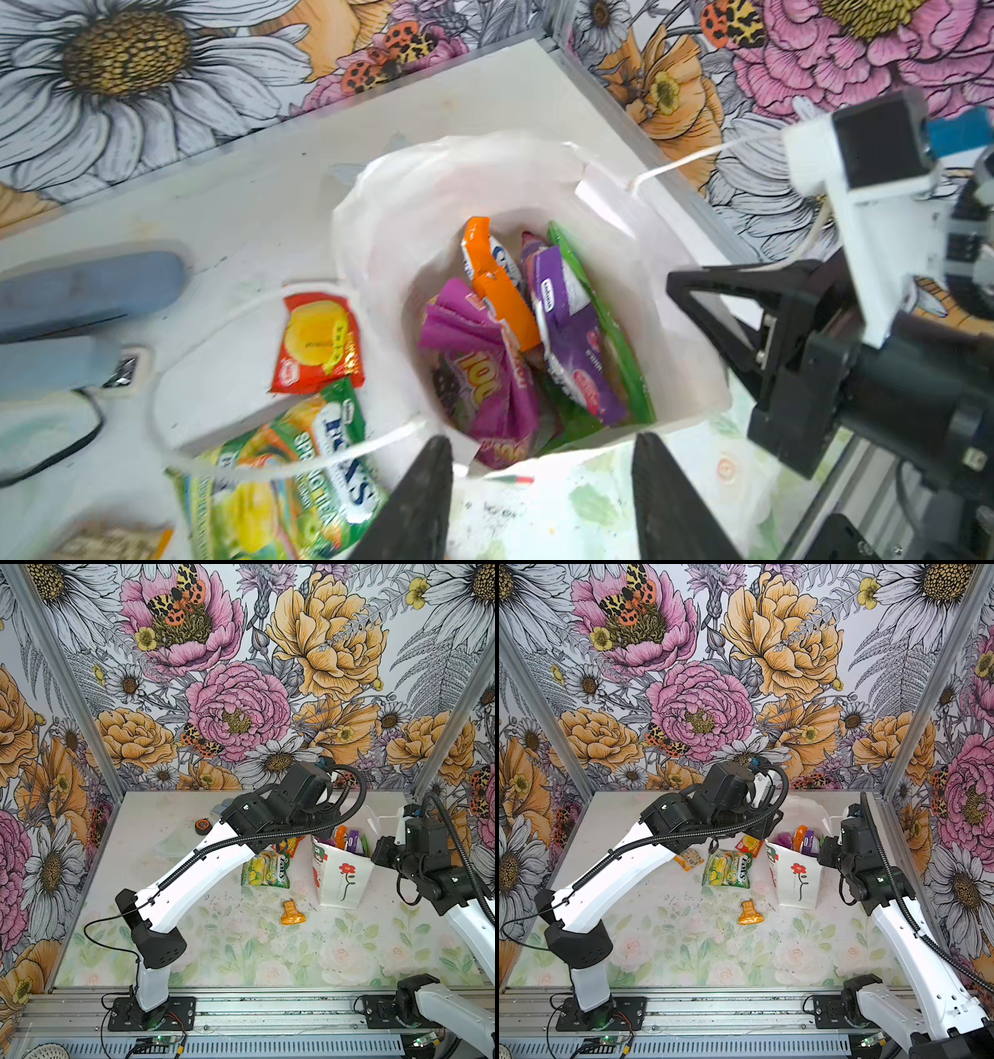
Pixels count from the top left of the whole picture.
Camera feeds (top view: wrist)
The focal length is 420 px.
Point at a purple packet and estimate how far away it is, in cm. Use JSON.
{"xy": [566, 333], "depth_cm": 32.8}
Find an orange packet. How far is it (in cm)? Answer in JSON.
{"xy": [498, 283], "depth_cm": 36.1}
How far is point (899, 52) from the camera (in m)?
0.422
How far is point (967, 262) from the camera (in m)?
0.167
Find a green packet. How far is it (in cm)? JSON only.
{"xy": [612, 333], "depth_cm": 34.8}
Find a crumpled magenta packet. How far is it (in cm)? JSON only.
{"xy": [479, 371], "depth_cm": 34.8}
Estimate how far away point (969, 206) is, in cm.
16.2
